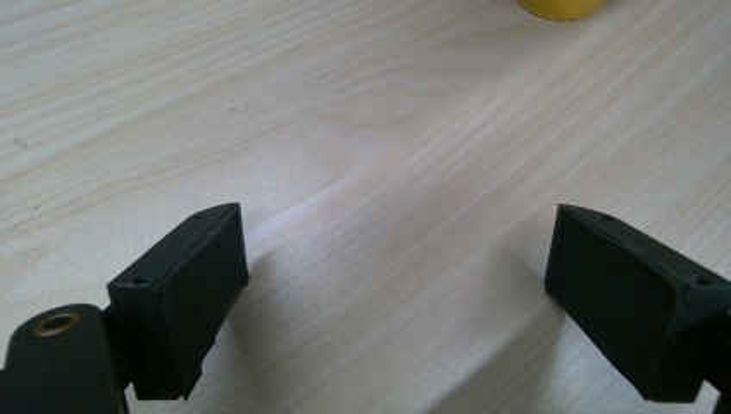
**Question:** What depth would a depth sensor at the camera report for pixel column 371, row 25?
1) 27 centimetres 2) 8 centimetres 3) 15 centimetres
**Answer:** 3

**Question:** I'd like to know the distance between pixel column 274, row 37 and pixel column 343, row 163.
1) 25 centimetres 2) 10 centimetres 3) 7 centimetres 4) 16 centimetres
**Answer:** 3

**Question:** Quick one: depth of pixel column 274, row 37?
1) 15 centimetres 2) 24 centimetres
**Answer:** 1

**Question:** How distant is pixel column 106, row 380 from pixel column 523, row 383?
1) 17 centimetres 2) 9 centimetres
**Answer:** 2

**Question:** Quick one: pixel column 331, row 168 or pixel column 162, row 309, which is farther out from the camera?
1) pixel column 331, row 168 2) pixel column 162, row 309
**Answer:** 1

**Question:** Estimate the distance that separates pixel column 371, row 25 and pixel column 331, row 168.
1) 26 centimetres 2) 17 centimetres 3) 7 centimetres 4) 11 centimetres
**Answer:** 3

**Question:** For this image, is the camera closer to pixel column 523, row 383 or not, when compared with pixel column 106, row 380?
1) No 2) Yes
**Answer:** 1

**Question:** Pixel column 343, row 163 closer than 20 centimetres to the lens?
1) Yes 2) No
**Answer:** 1

